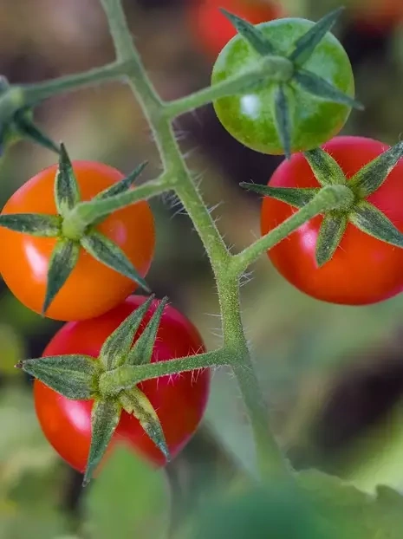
Please compare the cherry tomato at (159, 391) and the unripe green tomato at (302, 103) and say which is nearer to the camera.
The unripe green tomato
Find the depth of point (347, 269).
About 19.7cm
Camera distance of the green calyx at (109, 394)?
About 18.8cm
I want to know how far the hairy green stem at (293, 224) is from the camera.
About 17.3cm
Is distance camera to the green leaf at (100, 432) smaller than 9.3cm? Yes or no?
No
So how far away from us is point (172, 324) in this picture?
About 20.4cm
How far from the camera would you say point (324, 57) is?
About 17.1cm
how far away is point (295, 106) from the camera in this shot
About 16.8cm
